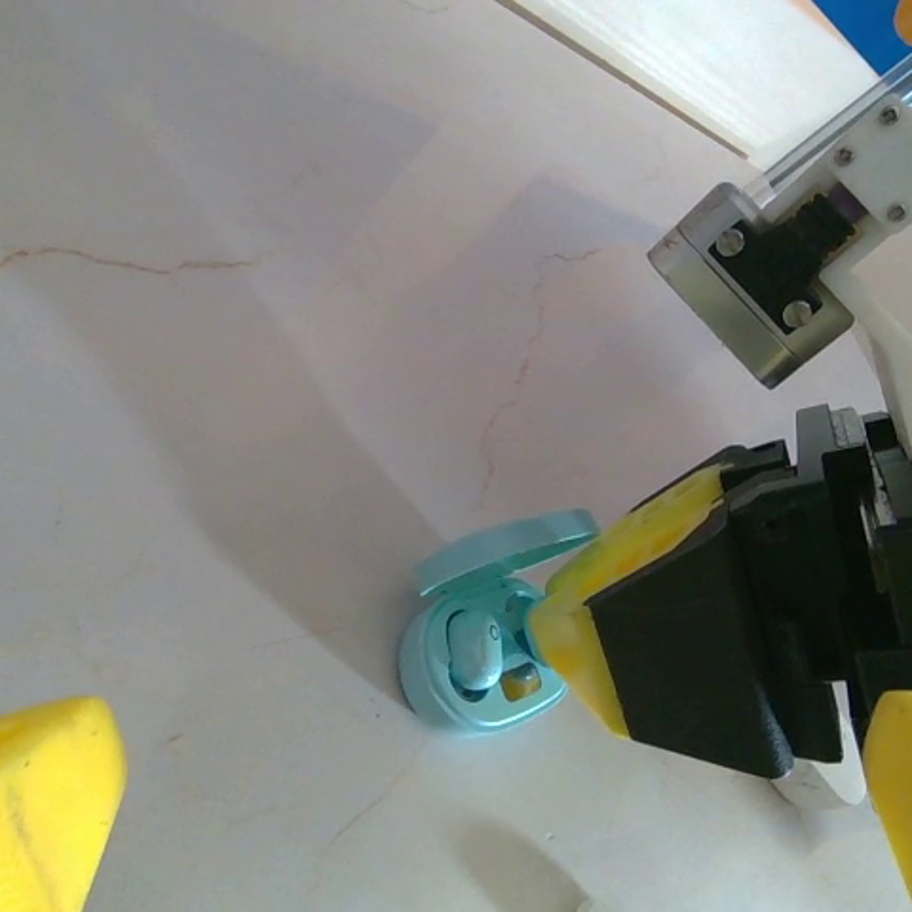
Operator: Swiping the metal frame post located at (764, 285) toward the gripper: right or left, from the camera's view?
Robot: Left.
Operator: If the robot was trying to centre the metal frame post located at (764, 285), did its aim overshoot to the right?
Robot: No.
